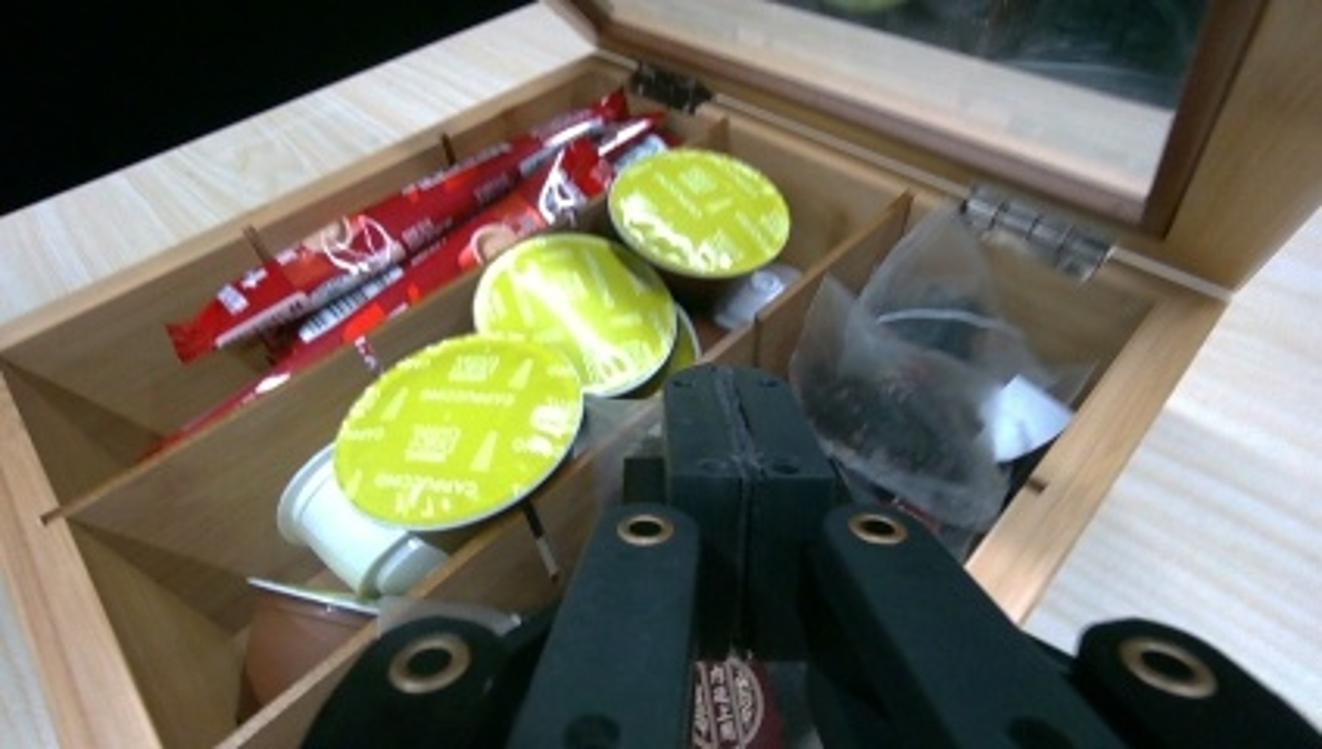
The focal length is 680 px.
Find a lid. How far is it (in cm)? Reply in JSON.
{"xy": [459, 429], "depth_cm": 13.8}
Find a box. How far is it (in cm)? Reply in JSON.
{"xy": [144, 535], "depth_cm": 15.2}
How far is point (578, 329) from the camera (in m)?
0.174
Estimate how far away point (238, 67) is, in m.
0.651
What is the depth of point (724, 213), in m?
0.196
